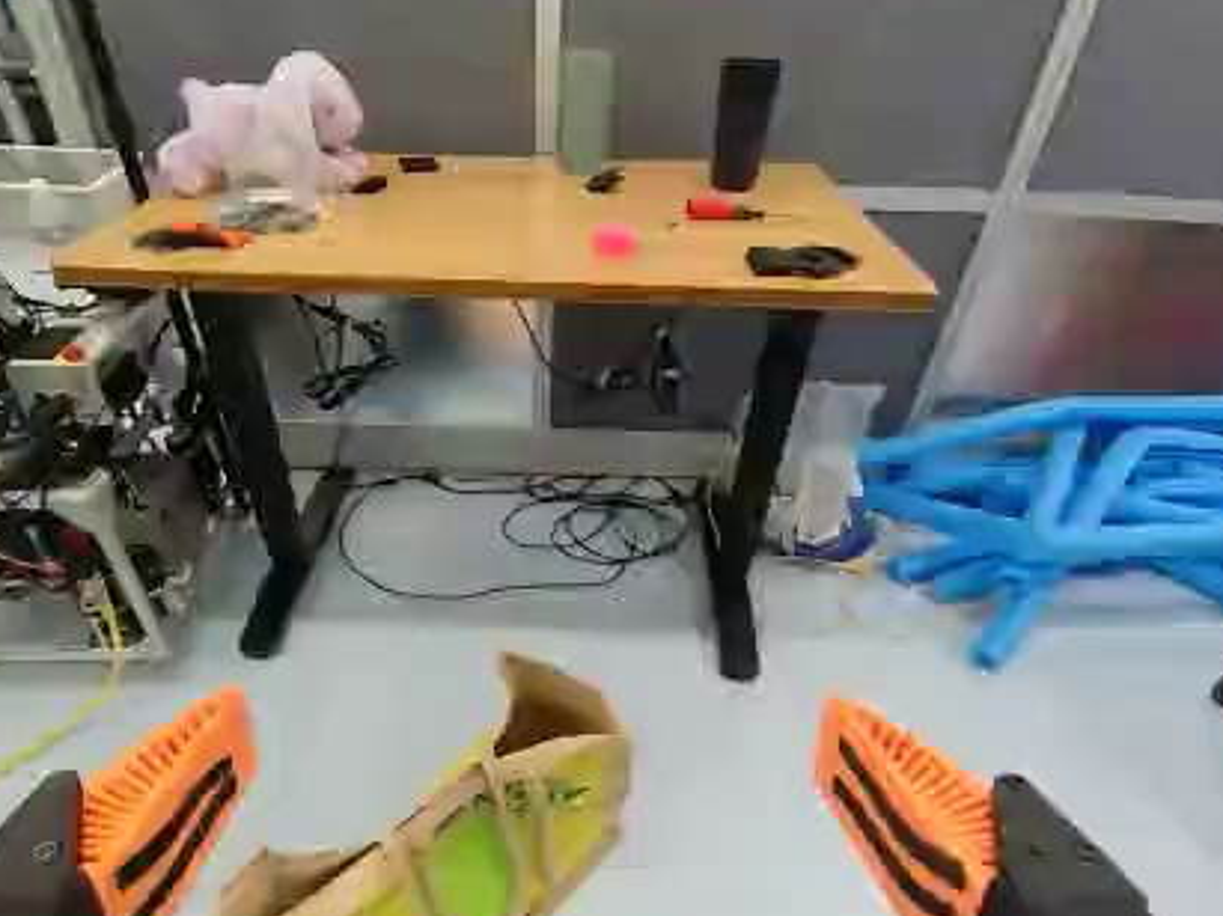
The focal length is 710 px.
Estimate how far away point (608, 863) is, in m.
1.03
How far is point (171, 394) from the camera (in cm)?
124.2
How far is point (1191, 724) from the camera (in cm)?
123.0
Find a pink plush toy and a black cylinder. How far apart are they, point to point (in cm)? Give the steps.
Pink plush toy: pixel (284, 132), depth ~ 98.7 cm
Black cylinder: pixel (748, 78), depth ~ 102.9 cm
Offset across the image ~ 66.9 cm
Depth offset = 102.9 - 98.7 = 4.2 cm
Total distance = sqrt(offset across the image**2 + depth offset**2) = sqrt(66.9**2 + 4.2**2) = 67.0 cm
